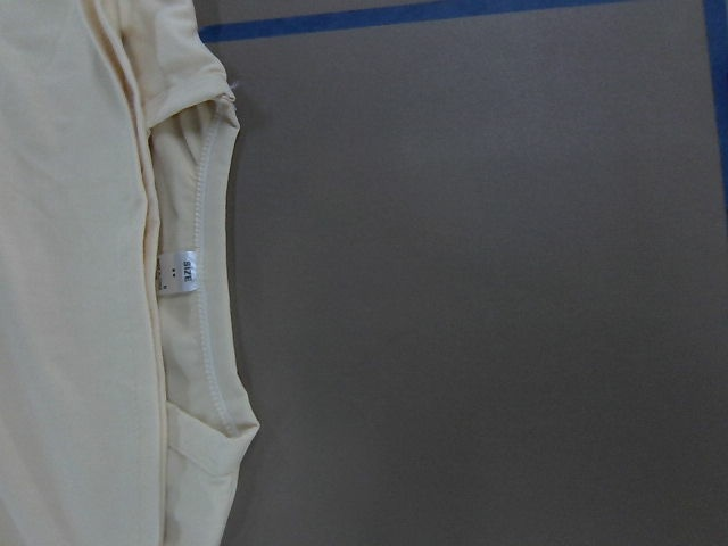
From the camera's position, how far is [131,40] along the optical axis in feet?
0.947

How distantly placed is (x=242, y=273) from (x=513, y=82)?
165 millimetres

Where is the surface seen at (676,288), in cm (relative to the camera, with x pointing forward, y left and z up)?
(23.9, -14.1, -0.8)

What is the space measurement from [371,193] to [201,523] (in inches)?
6.96

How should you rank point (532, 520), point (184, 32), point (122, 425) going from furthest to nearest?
point (184, 32)
point (122, 425)
point (532, 520)

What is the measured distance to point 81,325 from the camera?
267mm

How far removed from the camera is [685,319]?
0.776ft

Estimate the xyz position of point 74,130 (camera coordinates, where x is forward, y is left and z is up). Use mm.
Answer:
(286, 158, 77)

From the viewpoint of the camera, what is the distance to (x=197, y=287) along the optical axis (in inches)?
10.45

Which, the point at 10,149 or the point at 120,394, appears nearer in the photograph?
the point at 120,394

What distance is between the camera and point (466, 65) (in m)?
0.264

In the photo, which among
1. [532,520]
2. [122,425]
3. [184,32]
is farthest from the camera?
[184,32]

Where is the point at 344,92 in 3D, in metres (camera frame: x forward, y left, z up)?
(0.270, 0.011, 0.092)

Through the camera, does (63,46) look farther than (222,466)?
Yes

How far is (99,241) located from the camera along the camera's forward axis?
0.271m

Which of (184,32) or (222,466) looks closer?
(222,466)

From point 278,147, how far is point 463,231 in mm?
104

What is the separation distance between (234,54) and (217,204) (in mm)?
83

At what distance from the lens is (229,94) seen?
27.2 cm

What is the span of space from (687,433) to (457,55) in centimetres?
20.7

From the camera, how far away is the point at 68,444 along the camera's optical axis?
26.0cm

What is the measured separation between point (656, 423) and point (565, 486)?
0.160ft

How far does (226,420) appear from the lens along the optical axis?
25.5 centimetres
